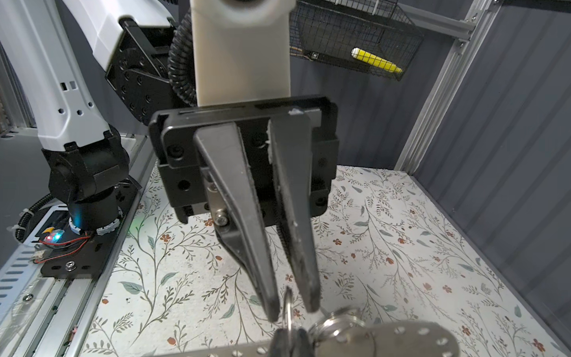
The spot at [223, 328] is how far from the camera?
The spot at [223, 328] sits about 34.6 cm away.

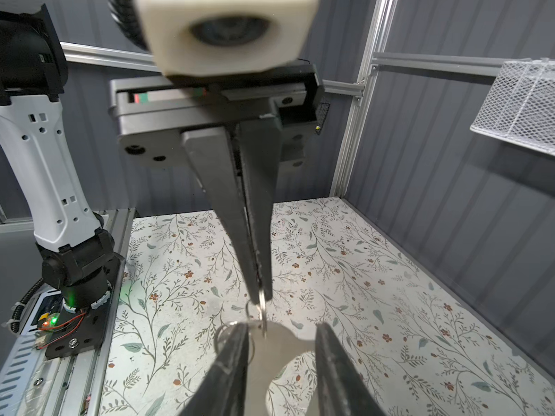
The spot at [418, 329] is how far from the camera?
The spot at [418, 329] sits about 47.6 cm away.

